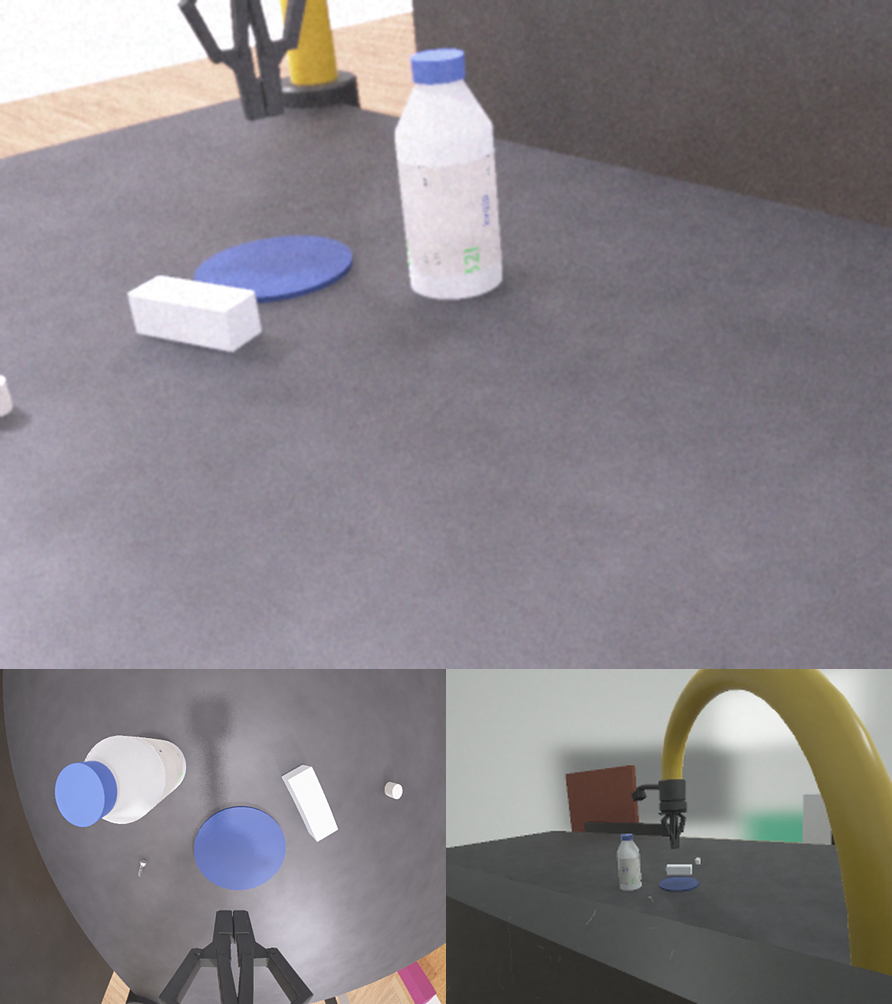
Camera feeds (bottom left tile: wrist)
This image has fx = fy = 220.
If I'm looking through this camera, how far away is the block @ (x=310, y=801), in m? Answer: 0.198 m
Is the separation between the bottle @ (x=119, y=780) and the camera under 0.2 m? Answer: yes
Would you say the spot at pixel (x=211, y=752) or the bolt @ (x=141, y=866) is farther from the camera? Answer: the bolt @ (x=141, y=866)
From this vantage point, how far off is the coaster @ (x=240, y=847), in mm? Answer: 240 mm
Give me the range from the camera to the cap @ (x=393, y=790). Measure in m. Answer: 0.199 m
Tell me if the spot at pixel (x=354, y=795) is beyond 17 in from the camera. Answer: no
